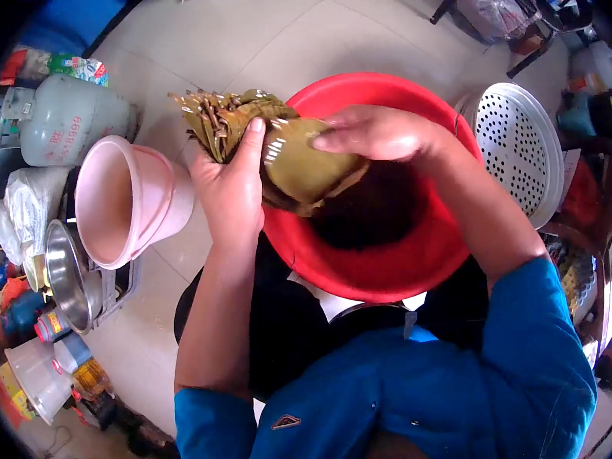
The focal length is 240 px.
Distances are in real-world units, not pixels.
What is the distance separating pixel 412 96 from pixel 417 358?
0.381 meters

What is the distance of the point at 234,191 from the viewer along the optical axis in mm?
186

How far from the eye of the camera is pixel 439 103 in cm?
30.4

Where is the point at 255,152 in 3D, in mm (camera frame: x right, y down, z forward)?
(-44, -65, 190)

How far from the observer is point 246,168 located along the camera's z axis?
186 millimetres

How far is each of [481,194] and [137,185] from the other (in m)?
0.581

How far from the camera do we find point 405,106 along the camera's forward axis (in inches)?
12.74

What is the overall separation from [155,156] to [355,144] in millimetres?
576

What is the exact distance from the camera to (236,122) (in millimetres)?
177

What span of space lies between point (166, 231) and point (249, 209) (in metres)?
0.483

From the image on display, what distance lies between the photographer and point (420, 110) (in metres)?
0.320

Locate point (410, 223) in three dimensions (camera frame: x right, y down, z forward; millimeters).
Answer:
(255, -17, 537)

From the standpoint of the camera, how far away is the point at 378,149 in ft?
0.664

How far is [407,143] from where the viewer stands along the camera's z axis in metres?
0.199

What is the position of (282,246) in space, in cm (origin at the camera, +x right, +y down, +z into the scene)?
(-3.7, 2.6, 37.1)

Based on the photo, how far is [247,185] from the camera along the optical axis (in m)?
0.190
